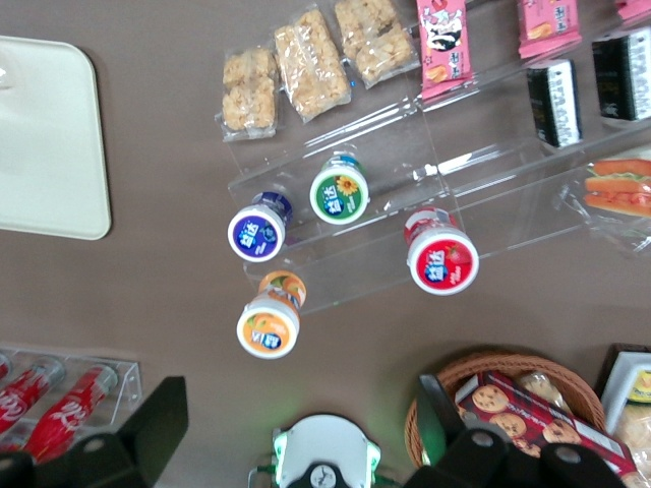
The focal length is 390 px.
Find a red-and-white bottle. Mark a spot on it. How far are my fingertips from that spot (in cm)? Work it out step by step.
Where the fingertips would meet: at (305, 379), depth ≈ 15.5 cm
Red-and-white bottle: at (53, 436), depth ≈ 54.2 cm
Forward = object depth − fingertip depth = 54.2 − 15.5 = 38.7 cm
Right of the fingertips ≈ -37.6 cm
Down from the fingertips ≈ 21.5 cm
Straight-line distance = √(forward² + right² + down²) = √(38.7² + (-37.6)² + 21.5²) = 58.1 cm
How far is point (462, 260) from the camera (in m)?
0.32
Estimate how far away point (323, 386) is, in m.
0.66
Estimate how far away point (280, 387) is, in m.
0.67
